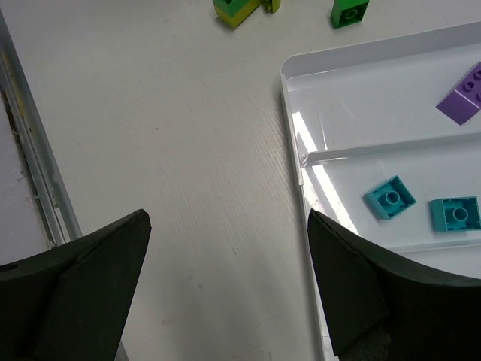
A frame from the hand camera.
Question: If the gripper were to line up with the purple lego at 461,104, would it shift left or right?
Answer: right

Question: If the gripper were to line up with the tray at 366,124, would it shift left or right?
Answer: right

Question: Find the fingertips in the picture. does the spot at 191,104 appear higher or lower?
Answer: higher

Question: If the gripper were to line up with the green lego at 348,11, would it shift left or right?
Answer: right

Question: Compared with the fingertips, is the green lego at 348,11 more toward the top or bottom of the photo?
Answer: top

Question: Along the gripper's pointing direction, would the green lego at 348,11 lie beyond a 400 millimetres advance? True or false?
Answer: false

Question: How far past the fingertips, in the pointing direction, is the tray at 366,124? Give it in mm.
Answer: around 173 millimetres

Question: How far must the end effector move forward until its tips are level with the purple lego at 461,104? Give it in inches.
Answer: around 6.7 inches

